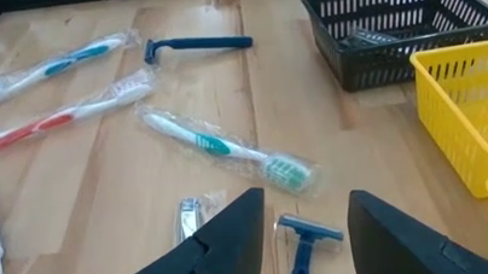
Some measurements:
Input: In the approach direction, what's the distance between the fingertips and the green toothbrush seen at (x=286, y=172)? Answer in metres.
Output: 0.161 metres.
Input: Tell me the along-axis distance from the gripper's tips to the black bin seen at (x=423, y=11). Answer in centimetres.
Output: 34.6 centimetres.
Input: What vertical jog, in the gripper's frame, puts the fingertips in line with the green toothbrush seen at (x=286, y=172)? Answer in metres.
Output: Down by 0.069 metres.
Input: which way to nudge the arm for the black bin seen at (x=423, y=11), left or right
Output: Right.
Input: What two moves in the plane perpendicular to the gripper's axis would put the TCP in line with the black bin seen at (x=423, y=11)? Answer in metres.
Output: Right by 0.147 metres and up by 0.033 metres.
